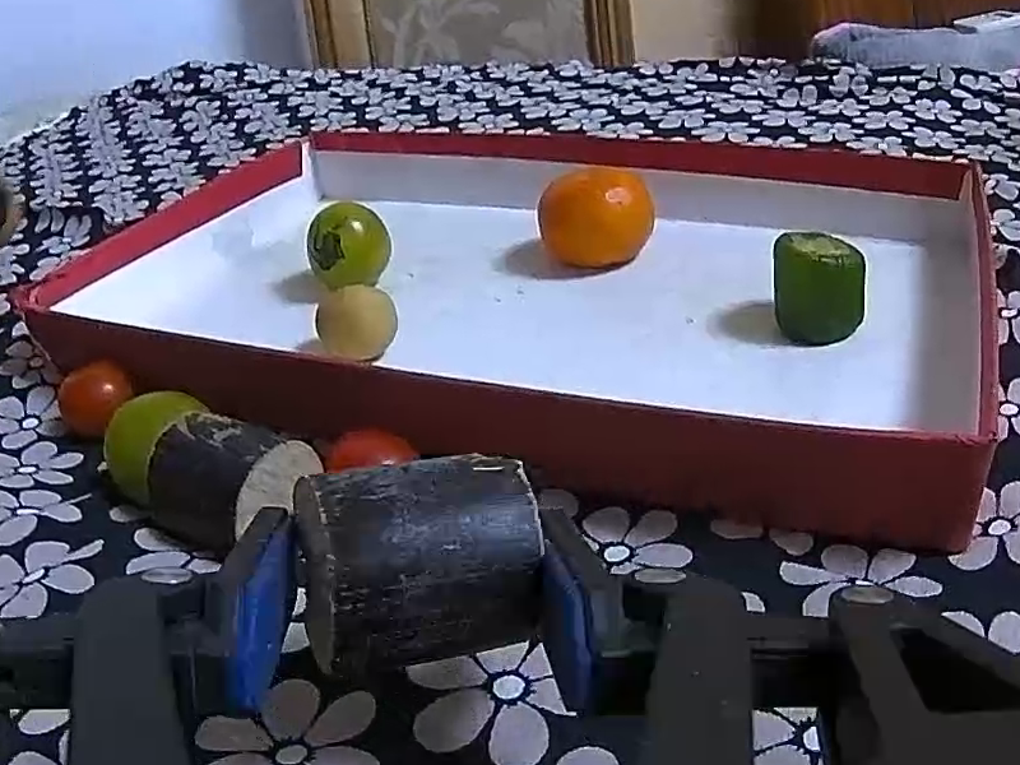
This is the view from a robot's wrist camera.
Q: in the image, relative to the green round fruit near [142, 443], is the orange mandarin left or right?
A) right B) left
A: A
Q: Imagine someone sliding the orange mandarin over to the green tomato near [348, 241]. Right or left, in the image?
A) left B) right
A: A
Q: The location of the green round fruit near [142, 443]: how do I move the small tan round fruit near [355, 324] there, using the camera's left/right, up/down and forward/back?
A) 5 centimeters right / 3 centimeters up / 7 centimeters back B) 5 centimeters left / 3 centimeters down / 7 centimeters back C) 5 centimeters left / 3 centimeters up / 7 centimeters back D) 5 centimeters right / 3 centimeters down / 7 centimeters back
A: B
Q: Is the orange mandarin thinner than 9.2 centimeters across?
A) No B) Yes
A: B
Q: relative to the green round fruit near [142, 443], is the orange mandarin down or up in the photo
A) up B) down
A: A
